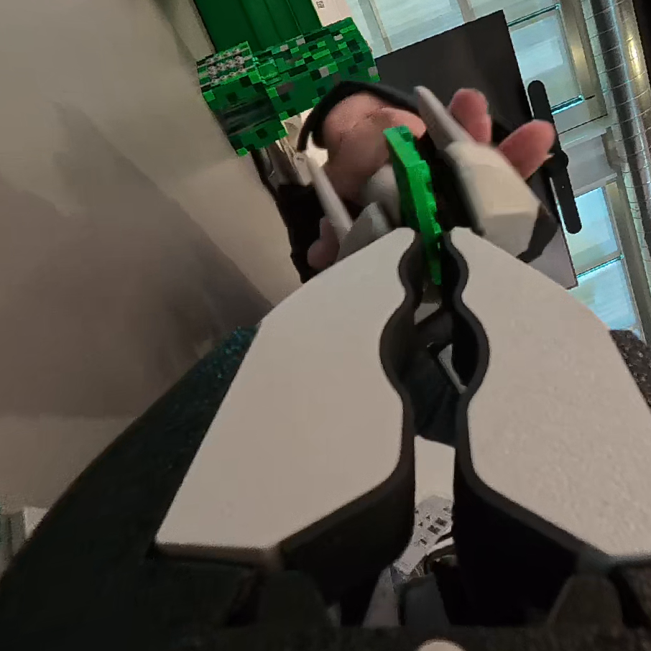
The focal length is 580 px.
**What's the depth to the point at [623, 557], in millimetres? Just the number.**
60

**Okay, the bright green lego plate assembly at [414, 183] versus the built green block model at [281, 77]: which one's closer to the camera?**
bright green lego plate assembly

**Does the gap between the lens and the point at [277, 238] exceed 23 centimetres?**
yes

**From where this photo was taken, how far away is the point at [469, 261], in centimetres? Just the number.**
10.8

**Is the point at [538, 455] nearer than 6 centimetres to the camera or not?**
no

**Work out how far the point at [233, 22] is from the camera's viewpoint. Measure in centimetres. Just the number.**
69.0

